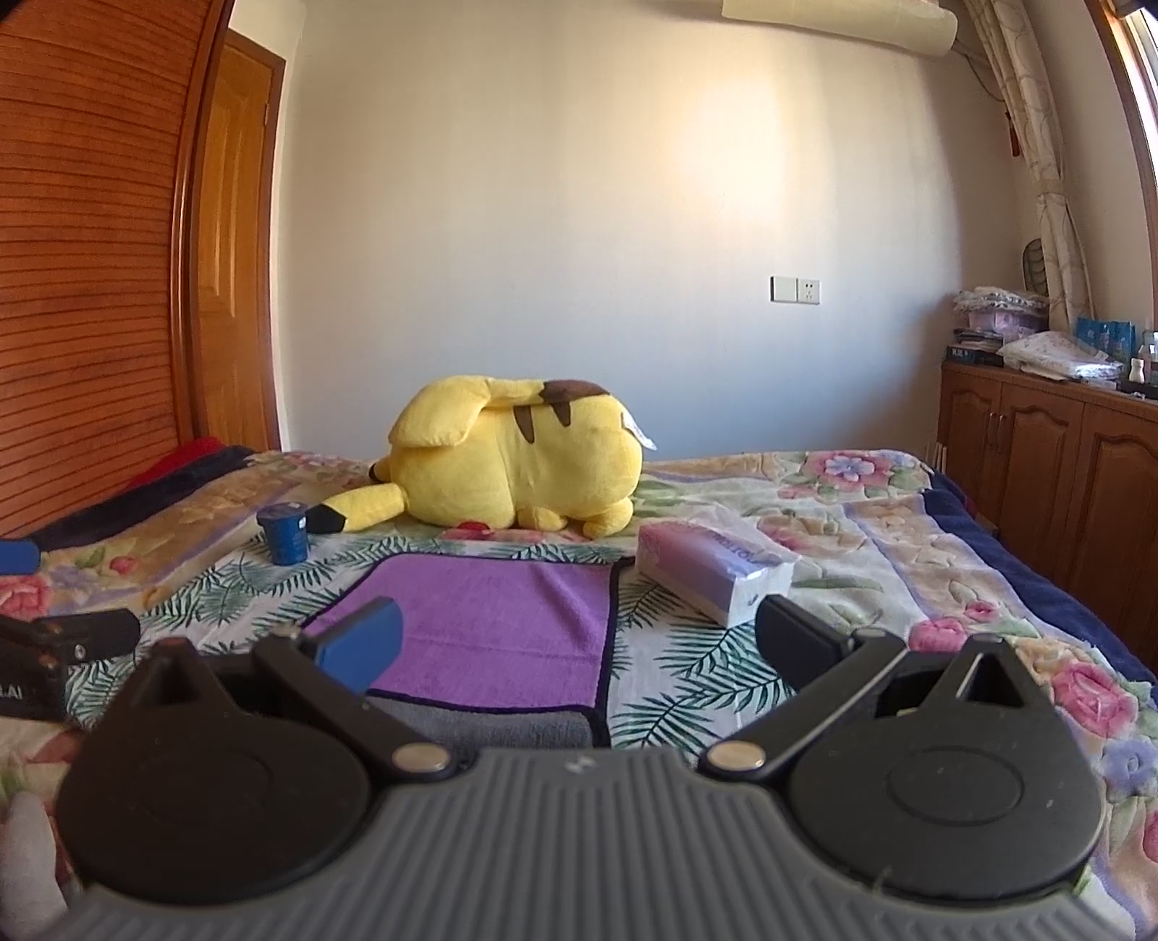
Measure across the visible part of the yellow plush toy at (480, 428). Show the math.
Actual size ≈ 21.6 cm
Endpoints: (479, 521), (482, 376)
Apparent size = √((482 - 479)² + (521 - 376)²) = 145 px
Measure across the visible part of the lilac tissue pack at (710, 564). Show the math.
Actual size ≈ 10.2 cm
Endpoints: (686, 602), (741, 518)
Apparent size = √((741 - 686)² + (602 - 518)²) = 100 px
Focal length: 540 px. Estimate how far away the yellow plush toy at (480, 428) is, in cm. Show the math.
Distance from the camera = focal length · actual size / apparent size = 540 · 21.6 / 145 = 80.4 cm
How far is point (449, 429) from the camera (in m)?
0.74
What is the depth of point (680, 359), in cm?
170.4
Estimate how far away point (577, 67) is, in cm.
146.6
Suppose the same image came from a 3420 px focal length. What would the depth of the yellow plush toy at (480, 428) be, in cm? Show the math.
Distance from the camera = focal length · actual size / apparent size = 3420 · 21.6 / 145 = 509.5 cm
